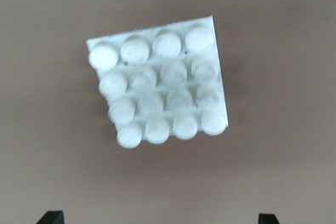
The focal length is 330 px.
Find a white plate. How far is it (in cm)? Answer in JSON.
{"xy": [159, 83], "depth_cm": 35.2}
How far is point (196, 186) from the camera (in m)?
0.43
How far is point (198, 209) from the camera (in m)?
0.45
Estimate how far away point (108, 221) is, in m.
0.46
